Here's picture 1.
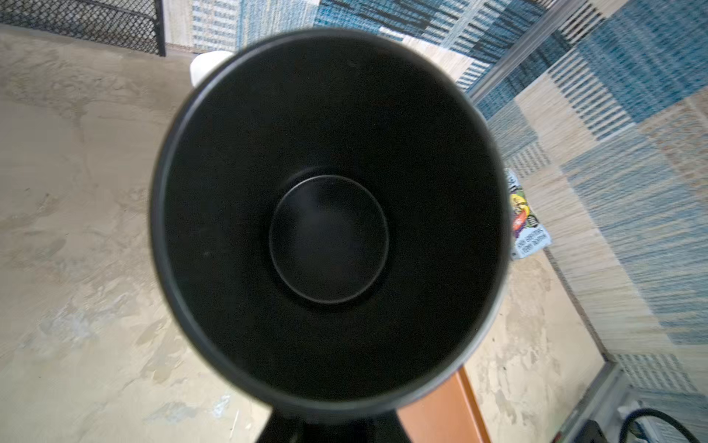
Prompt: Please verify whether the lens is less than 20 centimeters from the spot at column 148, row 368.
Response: no

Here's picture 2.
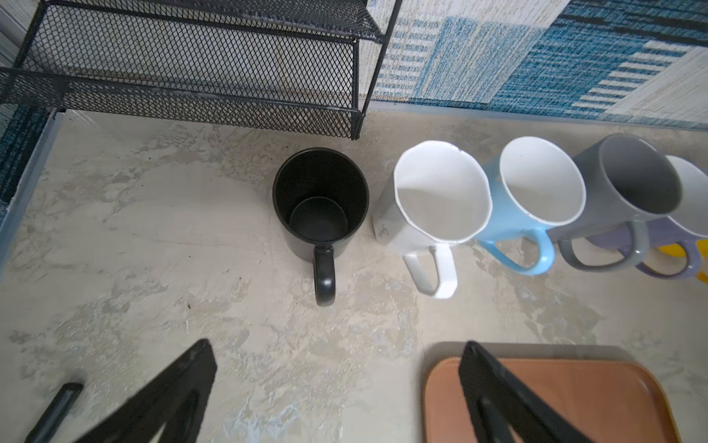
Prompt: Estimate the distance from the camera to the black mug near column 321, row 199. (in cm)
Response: 30.6 centimeters

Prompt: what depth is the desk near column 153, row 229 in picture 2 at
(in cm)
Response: 27.5 centimeters

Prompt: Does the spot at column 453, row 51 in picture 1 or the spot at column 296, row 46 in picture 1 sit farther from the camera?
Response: the spot at column 453, row 51 in picture 1

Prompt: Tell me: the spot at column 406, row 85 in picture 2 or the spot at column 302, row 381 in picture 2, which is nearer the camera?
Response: the spot at column 302, row 381 in picture 2

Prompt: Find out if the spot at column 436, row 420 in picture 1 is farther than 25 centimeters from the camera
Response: yes

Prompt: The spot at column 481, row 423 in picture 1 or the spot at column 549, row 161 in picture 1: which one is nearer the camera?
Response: the spot at column 481, row 423 in picture 1

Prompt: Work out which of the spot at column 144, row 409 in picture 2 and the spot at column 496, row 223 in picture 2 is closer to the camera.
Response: the spot at column 144, row 409 in picture 2

